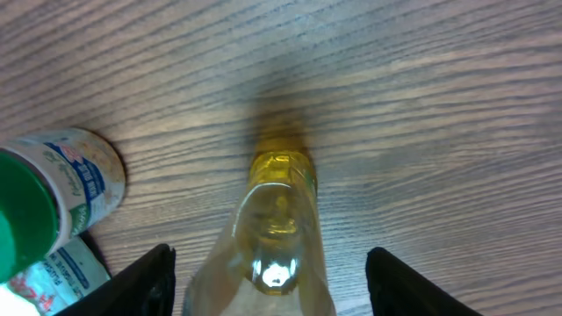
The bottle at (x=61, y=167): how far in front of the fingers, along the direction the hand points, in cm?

To be level with the bottle at (x=61, y=167), the gripper must still advance 6.3 cm.

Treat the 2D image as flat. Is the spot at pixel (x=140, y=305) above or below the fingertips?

In the 2D image, the spot at pixel (x=140, y=305) is below the fingertips.

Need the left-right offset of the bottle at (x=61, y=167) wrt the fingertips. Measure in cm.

For the fingers to line up with the bottle at (x=61, y=167), the hand should shift 11.7 cm to the left.

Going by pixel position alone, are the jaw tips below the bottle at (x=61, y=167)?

Yes.

